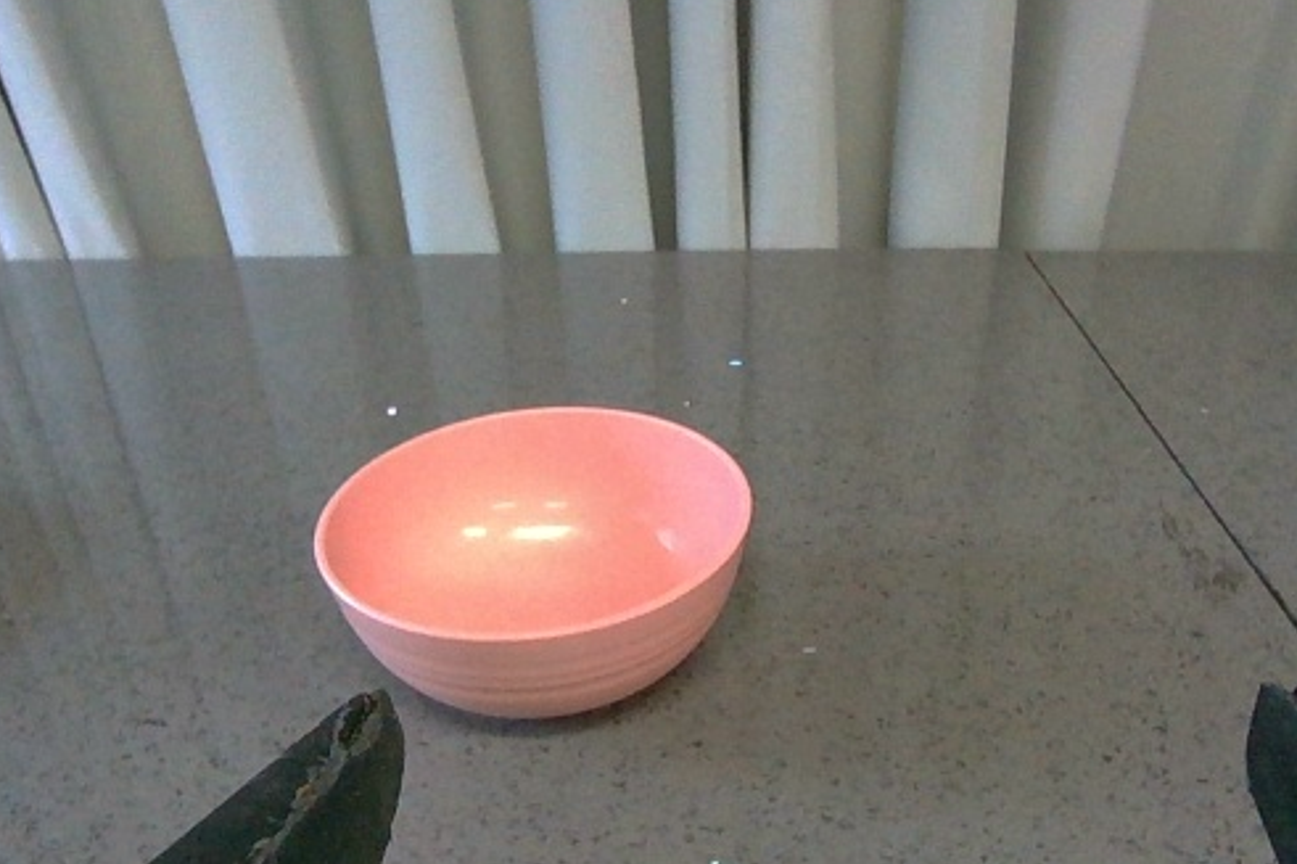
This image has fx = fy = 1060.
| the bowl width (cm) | 12.2 |
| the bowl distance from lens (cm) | 38.9 |
